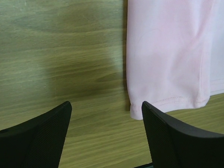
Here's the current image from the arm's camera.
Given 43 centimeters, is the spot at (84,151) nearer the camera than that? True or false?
True
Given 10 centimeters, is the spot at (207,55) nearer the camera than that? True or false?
False
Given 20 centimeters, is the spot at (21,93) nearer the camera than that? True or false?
True
